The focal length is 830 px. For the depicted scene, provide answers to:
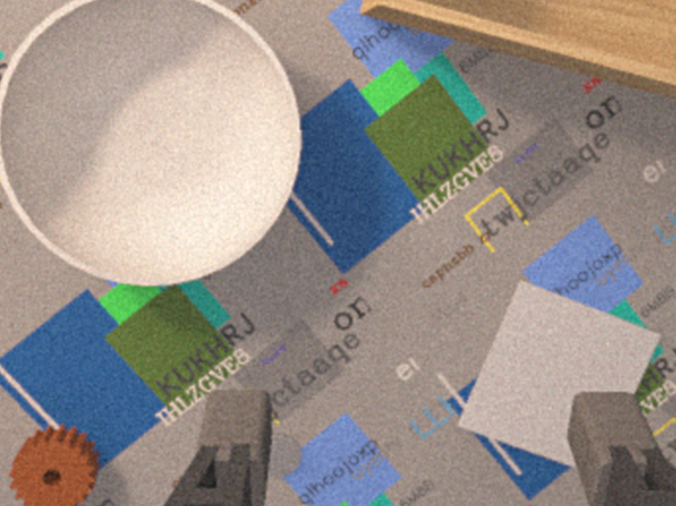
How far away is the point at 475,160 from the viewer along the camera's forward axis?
17.27 inches

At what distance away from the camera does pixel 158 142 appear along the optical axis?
0.41m

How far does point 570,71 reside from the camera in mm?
434

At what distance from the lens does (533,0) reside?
420 millimetres

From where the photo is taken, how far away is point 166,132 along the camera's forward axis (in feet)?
1.36

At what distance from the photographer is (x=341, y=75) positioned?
42.1 centimetres

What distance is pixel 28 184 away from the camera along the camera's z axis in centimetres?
38.8

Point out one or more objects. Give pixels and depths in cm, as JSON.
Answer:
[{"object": "gear", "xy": [54, 469], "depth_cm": 44.9}, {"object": "bowl", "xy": [146, 134], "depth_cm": 41.3}, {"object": "coin", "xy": [284, 455], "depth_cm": 46.0}, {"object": "tile", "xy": [550, 369], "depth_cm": 46.7}]
